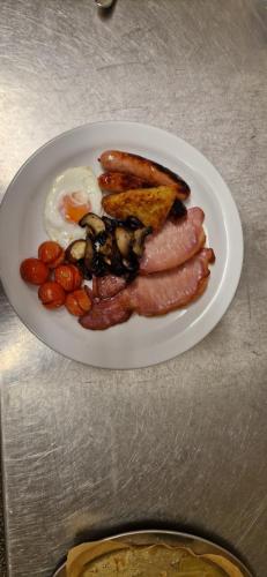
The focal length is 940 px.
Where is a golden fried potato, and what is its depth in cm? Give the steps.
Pixel: (142, 204)
Edge pixels: (103, 205), (172, 203)
Span in pixels = √((172 - 103)² + (205 - 203)²) = 69 px
Physical span ≈ 7.7 cm
Depth = focal length × physical span / span in pixels = 940 × 7.7 / 69 = 104.9 cm
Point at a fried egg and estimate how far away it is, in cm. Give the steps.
Pixel: (71, 203)
Edge pixels: (56, 240), (87, 166)
Span in pixels = √((87 - 56)² + (240 - 166)²) = 80 px
Physical span ≈ 9.1 cm
Depth = focal length × physical span / span in pixels = 940 × 9.1 / 80 = 106.9 cm
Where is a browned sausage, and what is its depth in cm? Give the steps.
Pixel: (143, 170)
Edge pixels: (101, 155), (188, 188)
Span in pixels = √((188 - 101)² + (188 - 155)²) = 93 px
Physical span ≈ 10.5 cm
Depth = focal length × physical span / span in pixels = 940 × 10.5 / 93 = 106.1 cm
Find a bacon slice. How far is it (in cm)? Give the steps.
Pixel: (154, 293)
Edge pixels: (82, 326), (214, 259)
Span in pixels = √((214 - 82)² + (326 - 259)²) = 148 px
Physical span ≈ 16.6 cm
Depth = focal length × physical span / span in pixels = 940 × 16.6 / 148 = 105.4 cm
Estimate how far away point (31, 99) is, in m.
1.12
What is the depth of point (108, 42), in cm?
113.5
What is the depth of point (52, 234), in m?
1.07
